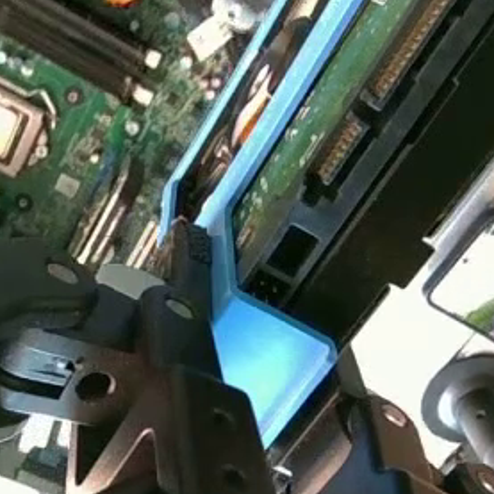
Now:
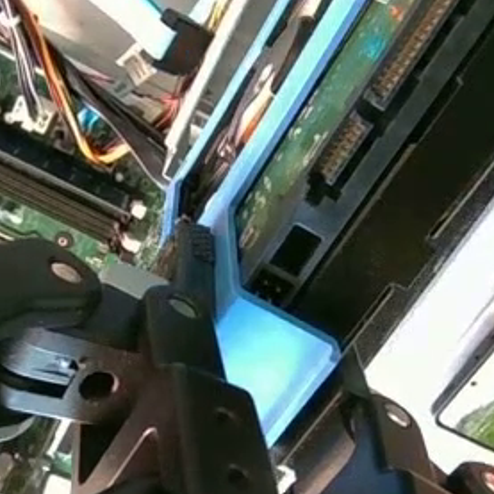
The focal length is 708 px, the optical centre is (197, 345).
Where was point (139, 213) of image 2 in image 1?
[154, 60]
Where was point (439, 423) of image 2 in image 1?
[430, 302]
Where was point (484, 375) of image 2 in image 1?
[475, 252]
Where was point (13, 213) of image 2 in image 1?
[24, 62]
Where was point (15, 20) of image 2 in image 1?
out of view
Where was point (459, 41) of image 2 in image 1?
moved
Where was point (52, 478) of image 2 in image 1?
hidden
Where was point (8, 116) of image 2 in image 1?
out of view
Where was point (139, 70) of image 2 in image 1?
out of view
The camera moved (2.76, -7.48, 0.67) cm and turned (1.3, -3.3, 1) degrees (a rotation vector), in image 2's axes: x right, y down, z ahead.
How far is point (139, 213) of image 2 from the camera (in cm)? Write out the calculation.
Same point in image 1: (154, 60)
Lens distortion: small
With the camera's turn undone = (154, 60) rotated by (-1.3, 3.3, -1) degrees = (190, 79)
Shift in y = 79 − 213 = -134 px
Pixels from centre = 79 − 345 = -266 px
Depth = (focal length × move down − pixels from centre × move ahead) ÷ shift = (708 × (-7.48) − (-266) × 0.67) ÷ (-134) = (-5295.84 − (-178.22)) ÷ (-134) = -5117.62 ÷ (-134) = 38.2 cm
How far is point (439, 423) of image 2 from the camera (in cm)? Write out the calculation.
Same point in image 1: (430, 302)
Lens distortion: small
With the camera's turn undone = (430, 302) rotated by (-1.3, 3.3, -1) degrees = (475, 313)
Shift in y = 313 − 423 = -110 px
Pixels from centre = 313 − 345 = -32 px
Depth = (focal length × move down − pixels from centre × move ahead) ÷ shift = (708 × (-7.48) − (-32) × 0.67) ÷ (-110) = (-5295.84 − (-21.44)) ÷ (-110) = -5274.4 ÷ (-110) = 47.9 cm
